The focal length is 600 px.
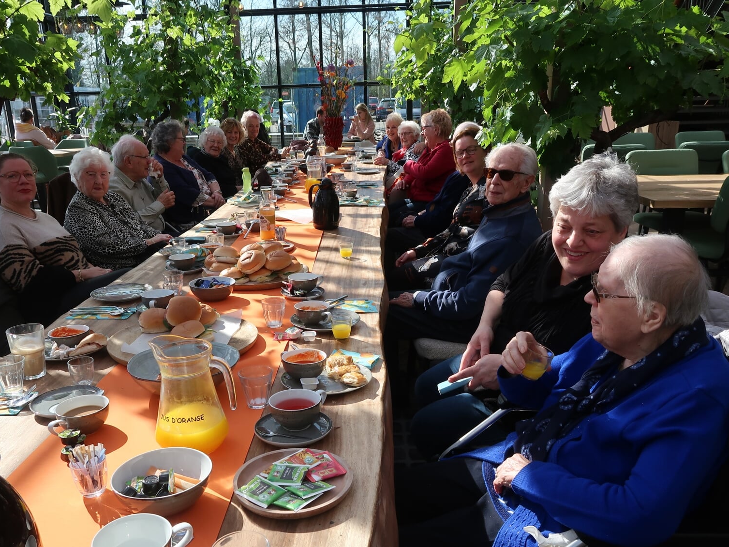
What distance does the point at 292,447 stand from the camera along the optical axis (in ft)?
4.21

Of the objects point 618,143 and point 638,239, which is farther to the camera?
point 618,143

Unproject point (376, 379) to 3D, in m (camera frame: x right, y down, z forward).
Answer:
(0.03, 0.29, 1.64)

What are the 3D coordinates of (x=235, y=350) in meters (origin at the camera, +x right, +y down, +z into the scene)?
(-0.37, 0.22, 1.70)

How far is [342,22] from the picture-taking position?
12.0 m

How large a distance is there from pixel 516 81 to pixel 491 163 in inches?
14.6

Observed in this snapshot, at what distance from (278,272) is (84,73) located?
1177cm

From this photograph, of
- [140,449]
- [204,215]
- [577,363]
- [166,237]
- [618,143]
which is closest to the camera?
[140,449]

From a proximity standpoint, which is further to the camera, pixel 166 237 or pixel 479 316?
pixel 166 237

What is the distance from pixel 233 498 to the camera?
3.74ft

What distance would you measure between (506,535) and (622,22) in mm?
1998

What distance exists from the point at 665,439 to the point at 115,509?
110 cm

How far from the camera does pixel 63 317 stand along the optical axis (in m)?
2.06

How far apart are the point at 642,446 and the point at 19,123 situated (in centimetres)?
1038

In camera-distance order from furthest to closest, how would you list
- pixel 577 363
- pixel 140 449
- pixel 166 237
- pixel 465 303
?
pixel 166 237, pixel 465 303, pixel 577 363, pixel 140 449

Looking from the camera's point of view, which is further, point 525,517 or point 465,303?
point 465,303

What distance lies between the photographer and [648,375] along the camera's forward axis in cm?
137

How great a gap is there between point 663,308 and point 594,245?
672mm

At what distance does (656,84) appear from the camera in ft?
8.24

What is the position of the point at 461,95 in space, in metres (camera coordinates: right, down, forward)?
(1.08, -1.98, 6.66)

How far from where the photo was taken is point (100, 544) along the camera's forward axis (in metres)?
0.93

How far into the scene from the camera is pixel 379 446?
1318mm

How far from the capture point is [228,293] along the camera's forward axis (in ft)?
7.36
